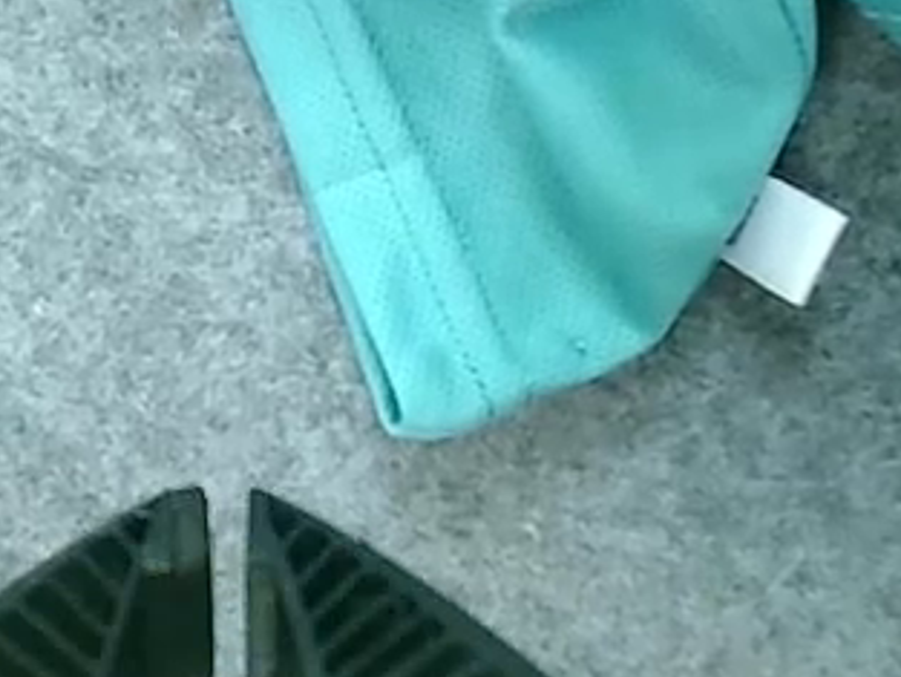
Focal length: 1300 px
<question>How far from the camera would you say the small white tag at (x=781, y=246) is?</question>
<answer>Its depth is about 17.5 cm.</answer>
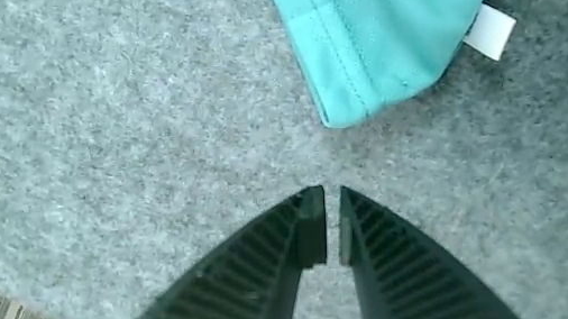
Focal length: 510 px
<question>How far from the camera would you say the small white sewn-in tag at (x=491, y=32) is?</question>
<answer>Its depth is about 15.5 cm.</answer>
